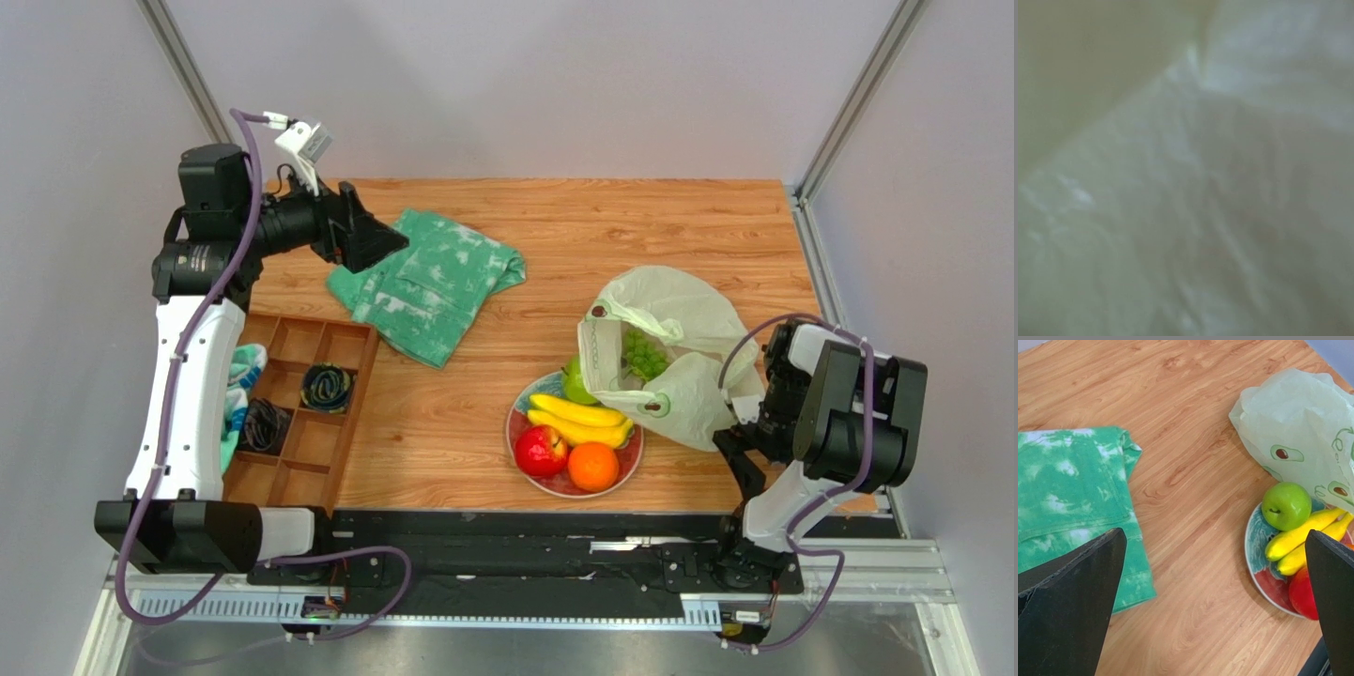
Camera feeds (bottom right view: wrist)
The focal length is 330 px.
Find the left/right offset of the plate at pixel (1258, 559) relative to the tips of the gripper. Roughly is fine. 7 cm to the right.
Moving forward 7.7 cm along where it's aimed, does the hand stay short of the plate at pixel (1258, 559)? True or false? True.
